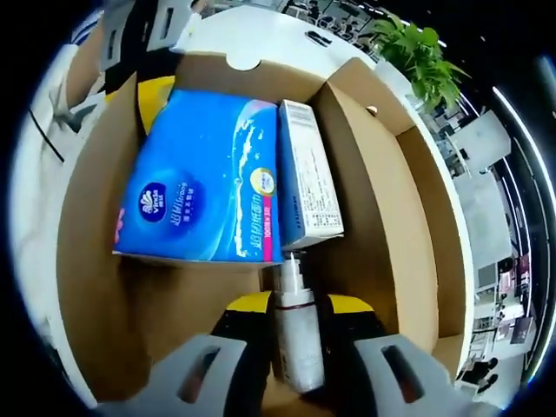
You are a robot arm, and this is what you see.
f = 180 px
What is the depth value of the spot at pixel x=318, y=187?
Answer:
It's roughly 0.115 m from the lens.
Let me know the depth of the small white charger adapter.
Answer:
I'd need a view that shows the small white charger adapter, and this one doesn't.
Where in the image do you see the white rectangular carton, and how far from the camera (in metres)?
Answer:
x=306, y=178, 0.114 m
